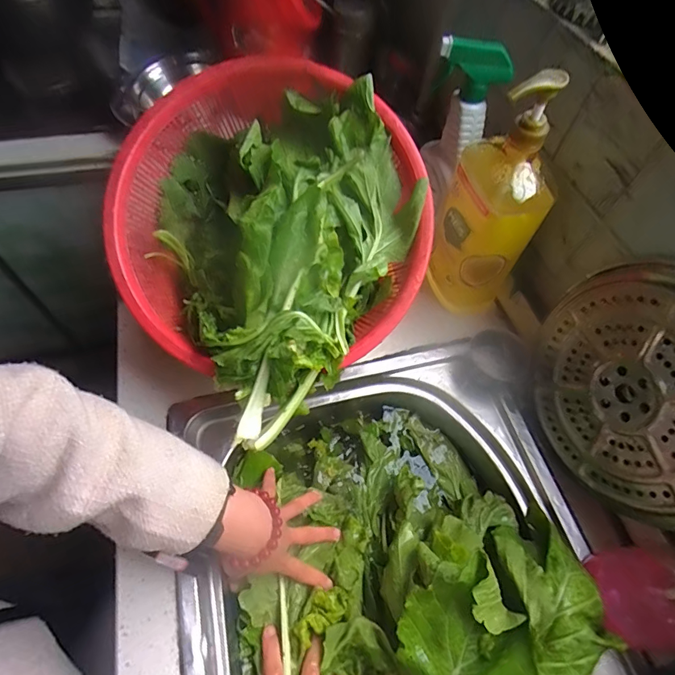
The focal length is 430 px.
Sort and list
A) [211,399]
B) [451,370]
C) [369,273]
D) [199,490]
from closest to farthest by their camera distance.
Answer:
[199,490]
[369,273]
[211,399]
[451,370]

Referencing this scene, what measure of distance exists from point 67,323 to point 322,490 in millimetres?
900

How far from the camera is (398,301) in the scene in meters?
0.437

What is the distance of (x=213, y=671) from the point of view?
1.303 feet

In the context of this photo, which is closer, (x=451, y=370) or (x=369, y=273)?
(x=369, y=273)

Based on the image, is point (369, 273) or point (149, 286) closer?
point (369, 273)

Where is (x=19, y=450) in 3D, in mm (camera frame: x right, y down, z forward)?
(-195, 69, 261)

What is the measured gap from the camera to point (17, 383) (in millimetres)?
259

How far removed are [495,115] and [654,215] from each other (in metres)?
0.227

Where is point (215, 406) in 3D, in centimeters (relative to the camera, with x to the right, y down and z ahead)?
(-14.8, 8.4, 51.9)

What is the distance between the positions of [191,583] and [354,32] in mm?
803

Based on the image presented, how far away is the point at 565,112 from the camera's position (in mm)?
470

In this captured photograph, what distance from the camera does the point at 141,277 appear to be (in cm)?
46.4

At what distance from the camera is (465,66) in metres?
0.488

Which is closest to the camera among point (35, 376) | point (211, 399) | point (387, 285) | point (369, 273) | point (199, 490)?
point (35, 376)

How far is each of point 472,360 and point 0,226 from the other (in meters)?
0.944

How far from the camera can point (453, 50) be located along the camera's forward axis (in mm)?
474

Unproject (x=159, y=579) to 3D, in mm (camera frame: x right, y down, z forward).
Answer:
(-178, 242, 426)

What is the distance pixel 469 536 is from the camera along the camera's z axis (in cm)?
45.2

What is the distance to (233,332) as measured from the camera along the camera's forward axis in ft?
1.296

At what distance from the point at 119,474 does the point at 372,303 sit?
29.6 cm

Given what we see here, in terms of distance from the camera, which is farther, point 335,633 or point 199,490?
point 335,633

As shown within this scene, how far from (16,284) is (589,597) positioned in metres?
1.169
